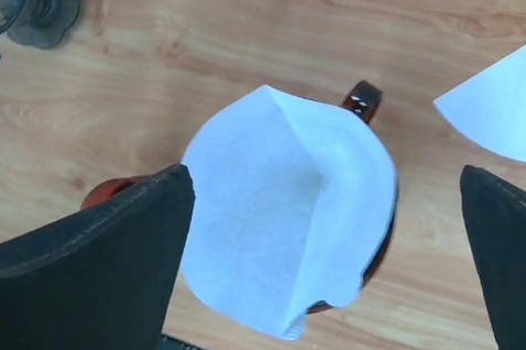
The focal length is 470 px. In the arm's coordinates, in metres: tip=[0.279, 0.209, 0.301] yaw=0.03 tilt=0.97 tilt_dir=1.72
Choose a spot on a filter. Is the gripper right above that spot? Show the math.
Filter: pixel (287, 200)
Going straight down, the gripper lands at: (340, 172)
Gap right in the image ≈ -0.023 m
Gap up in the image ≈ -0.012 m
Image right, in the arm's axes = (cos(yaw), sin(yaw)) = (cos(0.03), sin(0.03)) = (1.000, 0.030)
Image up, in the arm's axes = (-sin(yaw), cos(yaw)) = (-0.030, 1.000)
Move = gap right · image right + gap up · image up = -0.023 · (1.000, 0.030) + (-0.012) · (-0.030, 1.000) = (-0.023, -0.013) m
Target = tip + move = (0.279, 0.209) + (-0.023, -0.013) = (0.256, 0.196) m
Distance to move = √((-0.023)² + (-0.013)²) = 0.026 m
Lined up (within 0.02 m)? 0.026 ≥ 0.02, so no
